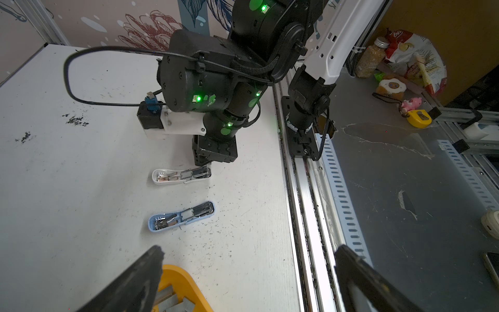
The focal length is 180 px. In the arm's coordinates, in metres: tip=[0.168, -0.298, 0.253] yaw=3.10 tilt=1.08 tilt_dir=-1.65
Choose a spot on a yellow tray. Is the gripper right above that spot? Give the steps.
Yellow tray: at (175, 276)
Spot straight below the gripper: (235, 275)
Error right in the image ≈ -0.085 m
Error up in the image ≈ -0.004 m
Image right, in the arm's axes = (cos(yaw), sin(yaw)) = (cos(3.10), sin(3.10)) = (-0.999, 0.042)
Image up, in the arm's axes = (-sin(yaw), cos(yaw)) = (-0.042, -0.999)
Move = error right × image right + error up × image up = -0.085 × (-0.999, 0.042) + (-0.004) × (-0.042, -0.999) = (0.085, 0.000) m
Target = tip + move = (0.168, -0.298) + (0.085, 0.000) = (0.253, -0.298) m
Distance to move = √(0.085² + 0.000²) = 0.085 m
Lined up (within 0.02 m)? 0.085 ≥ 0.02, so no
